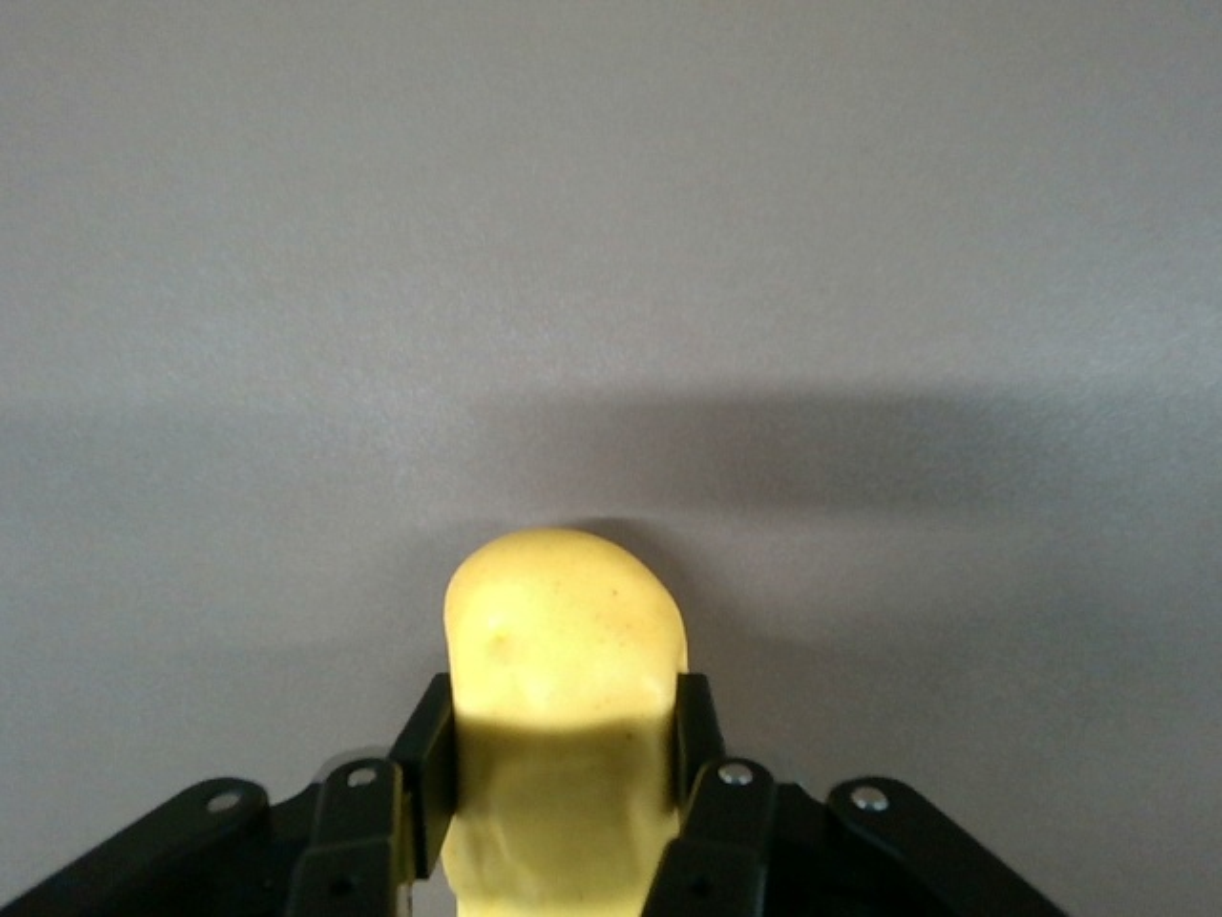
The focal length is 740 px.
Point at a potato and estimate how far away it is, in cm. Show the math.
Position in the image: (566, 660)
Edges: (454, 722), (674, 724)
Size in pixels = sqrt((674 - 454)^2 + (724 - 722)^2) = 220 px
Real size: about 4.2 cm
Distance = focal length * real size / size in pixels = 740 * 4.2 / 220 = 14.1 cm
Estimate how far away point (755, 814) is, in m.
0.106
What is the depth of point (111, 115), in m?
0.181
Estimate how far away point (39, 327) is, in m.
0.185
